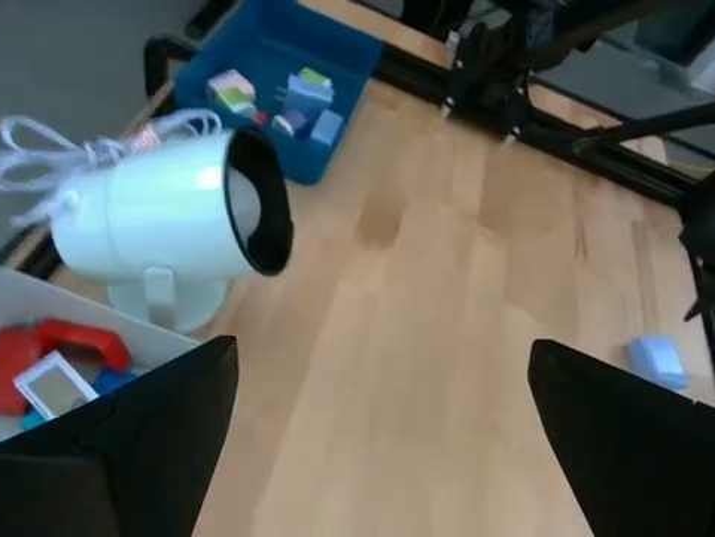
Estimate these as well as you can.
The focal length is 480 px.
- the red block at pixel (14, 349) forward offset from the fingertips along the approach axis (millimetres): 222
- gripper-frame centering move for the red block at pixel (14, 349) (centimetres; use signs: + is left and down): (+26, +12)
